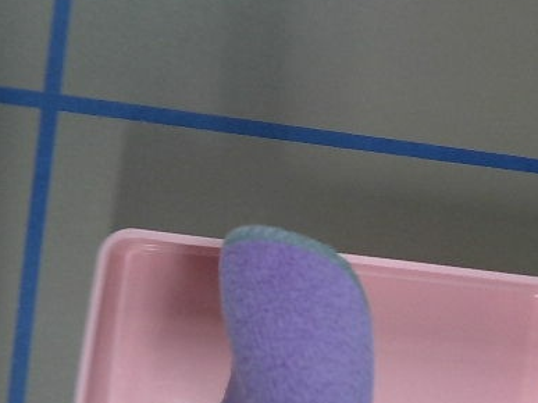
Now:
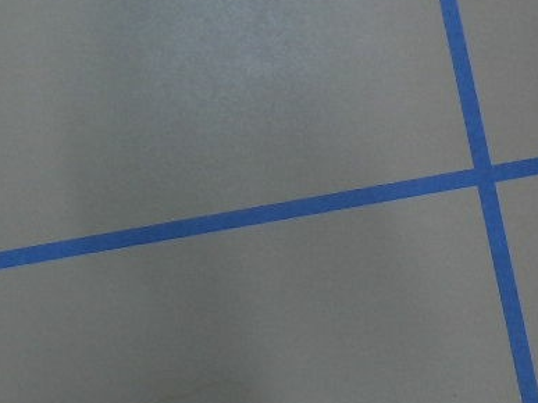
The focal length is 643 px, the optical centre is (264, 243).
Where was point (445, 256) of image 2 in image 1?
out of view
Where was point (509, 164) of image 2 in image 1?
[76, 98]
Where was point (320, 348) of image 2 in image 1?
out of view
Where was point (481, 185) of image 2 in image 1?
[45, 108]
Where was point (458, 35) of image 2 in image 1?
out of view
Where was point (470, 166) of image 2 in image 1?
[40, 88]
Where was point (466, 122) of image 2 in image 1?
[49, 48]
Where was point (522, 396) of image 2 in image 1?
[21, 299]
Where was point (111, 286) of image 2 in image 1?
out of view
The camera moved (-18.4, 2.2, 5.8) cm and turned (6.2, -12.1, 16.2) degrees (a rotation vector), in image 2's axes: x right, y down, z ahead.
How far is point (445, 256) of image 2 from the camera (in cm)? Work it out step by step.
In image 1: out of view, so can't triangulate
Depth by eye ~ 36.1 cm
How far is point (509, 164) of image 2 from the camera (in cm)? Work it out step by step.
In image 1: (76, 98)
Lens distortion: small
Without the rotation = (76, 98) rotated by (-6.2, 12.1, -16.2) degrees = (196, 210)
Disparity in x = 196 - 509 = -313 px
Pixels from centre = 196 - 264 = -68 px
Depth = (focal length * move right - pixels from centre * move ahead) / disparity = (643 * (-18.4) - (-68) * 5.8) / (-313) = (-11831.2 - (-394.4)) / (-313) = -11436.8 / (-313) = 36.5 cm
